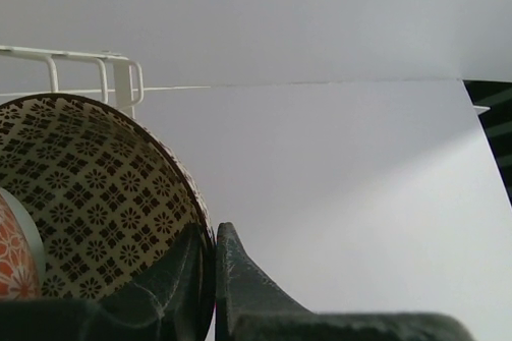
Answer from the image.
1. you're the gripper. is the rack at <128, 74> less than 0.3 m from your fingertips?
Yes
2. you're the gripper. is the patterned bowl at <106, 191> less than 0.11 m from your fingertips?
Yes
